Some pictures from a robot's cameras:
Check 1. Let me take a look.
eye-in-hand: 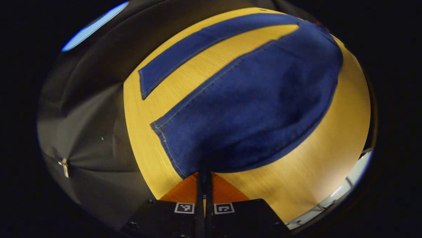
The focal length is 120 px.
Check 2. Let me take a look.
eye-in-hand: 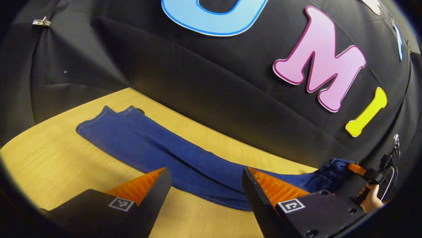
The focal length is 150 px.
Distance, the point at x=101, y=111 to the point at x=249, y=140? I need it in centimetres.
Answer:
I get 57.0 cm.
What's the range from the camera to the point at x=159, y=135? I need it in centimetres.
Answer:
Estimated at 42.7 cm.
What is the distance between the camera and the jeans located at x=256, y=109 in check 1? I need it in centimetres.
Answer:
Roughly 15.3 cm from the viewpoint.
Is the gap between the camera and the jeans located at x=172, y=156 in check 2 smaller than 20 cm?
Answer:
No.
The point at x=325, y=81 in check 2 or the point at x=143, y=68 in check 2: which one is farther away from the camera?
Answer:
The point at x=143, y=68 in check 2, it's more distant.
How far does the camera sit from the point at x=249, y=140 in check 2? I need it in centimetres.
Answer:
About 61.5 cm from the camera.
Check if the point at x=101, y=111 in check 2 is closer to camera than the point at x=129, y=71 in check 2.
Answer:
Yes.
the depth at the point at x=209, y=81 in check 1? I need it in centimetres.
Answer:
Its depth is about 20.2 cm.
